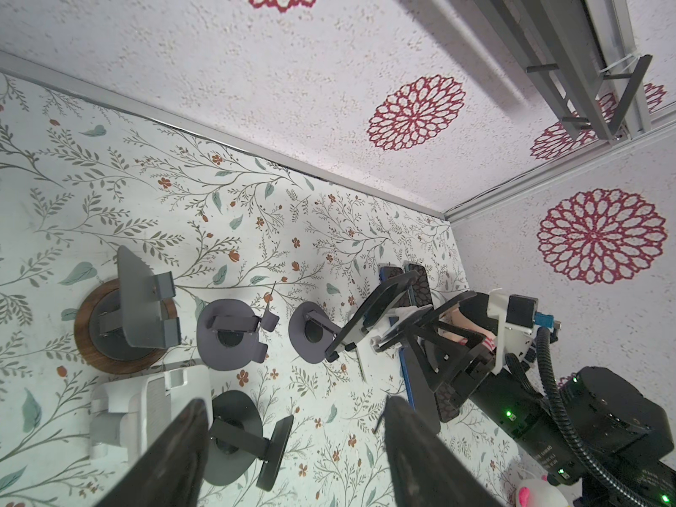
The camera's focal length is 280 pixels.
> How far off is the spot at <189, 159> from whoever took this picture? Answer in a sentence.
The estimated depth of the spot at <189, 159> from the camera is 380 millimetres.
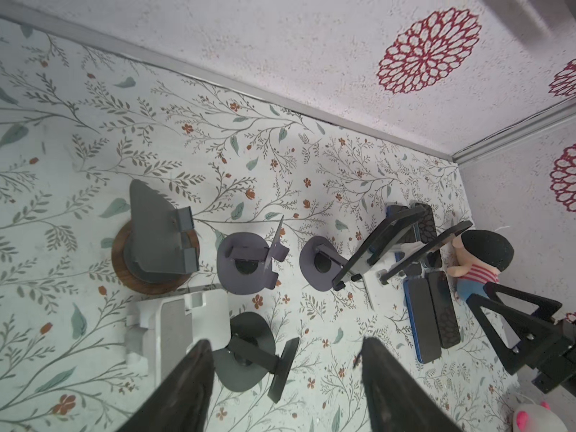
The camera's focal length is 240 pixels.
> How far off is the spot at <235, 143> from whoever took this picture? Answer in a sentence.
The estimated depth of the spot at <235, 143> from the camera is 390 millimetres.
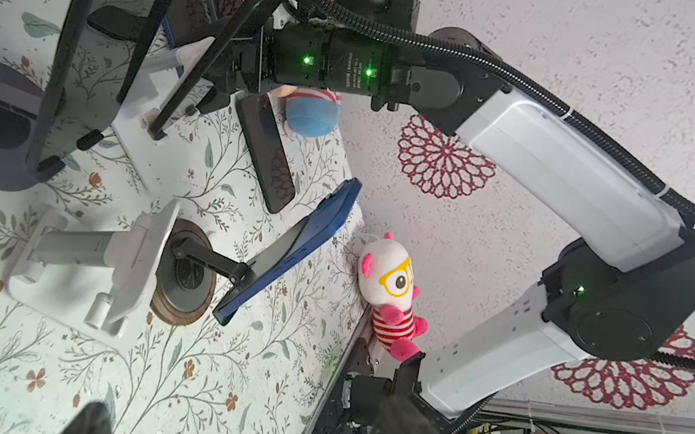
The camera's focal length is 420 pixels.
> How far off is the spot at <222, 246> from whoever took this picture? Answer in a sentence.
The estimated depth of the spot at <222, 246> from the camera is 445 millimetres.
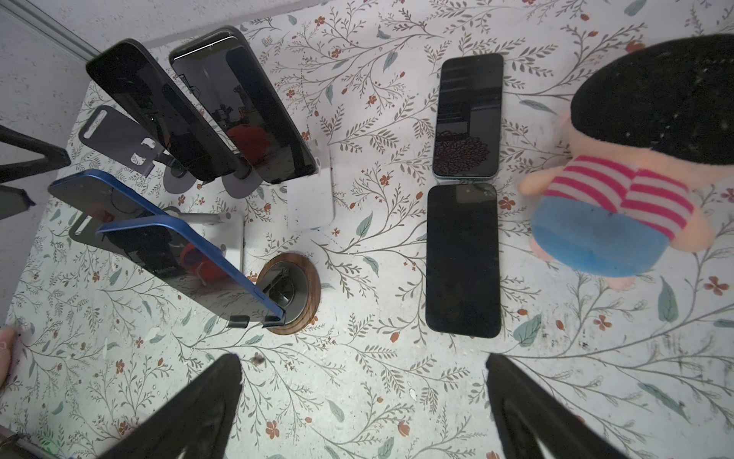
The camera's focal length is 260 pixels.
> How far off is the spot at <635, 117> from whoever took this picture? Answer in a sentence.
The estimated depth of the spot at <635, 117> from the camera is 182 millimetres.
